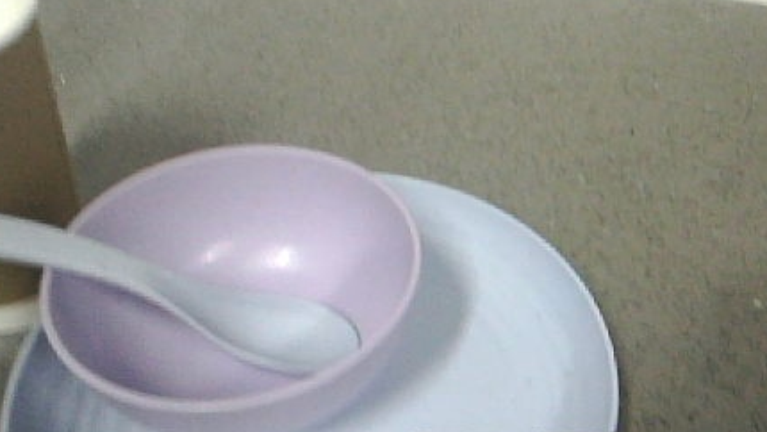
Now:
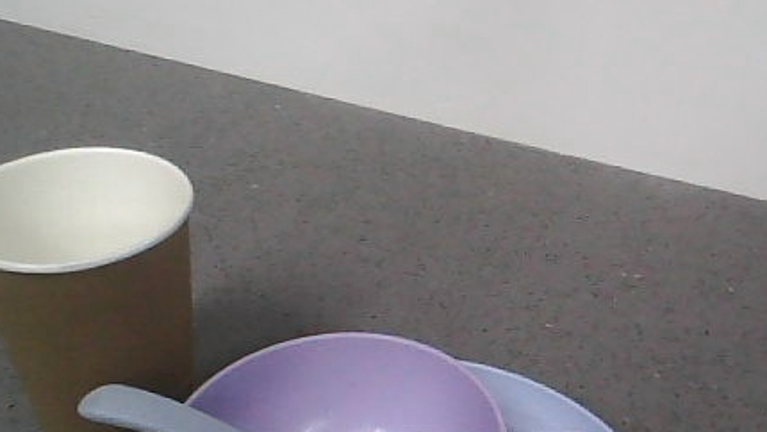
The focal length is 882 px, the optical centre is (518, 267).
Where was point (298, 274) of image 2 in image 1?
[192, 95]
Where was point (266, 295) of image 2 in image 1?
[159, 120]
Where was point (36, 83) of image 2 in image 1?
out of view
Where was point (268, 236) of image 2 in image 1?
[155, 57]
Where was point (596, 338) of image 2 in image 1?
[518, 144]
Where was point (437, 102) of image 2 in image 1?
out of view
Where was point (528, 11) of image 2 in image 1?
out of view
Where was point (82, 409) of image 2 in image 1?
out of view
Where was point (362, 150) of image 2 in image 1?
out of view
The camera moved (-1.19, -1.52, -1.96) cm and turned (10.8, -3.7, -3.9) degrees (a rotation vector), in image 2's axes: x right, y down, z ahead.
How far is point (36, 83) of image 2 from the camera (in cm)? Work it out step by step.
In image 1: out of view, so can't triangulate
Depth by eye: about 71.1 cm
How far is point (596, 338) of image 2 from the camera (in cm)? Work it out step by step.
In image 1: (518, 144)
Lens distortion: small
Corrected for the turn = (518, 144) rotated by (-10.8, 3.7, 3.9) degrees = (578, 313)
Disparity in y = 313 - 338 = -25 px
Pixels from centre = 313 - 267 = 46 px
Depth = (focal length * move down - pixels from centre * move ahead) / disparity = (882 * (-1.52) - 46 * (-1.96)) / (-25) = (-1340.64 - (-90.16)) / (-25) = -1250.48 / (-25) = 50.0 cm
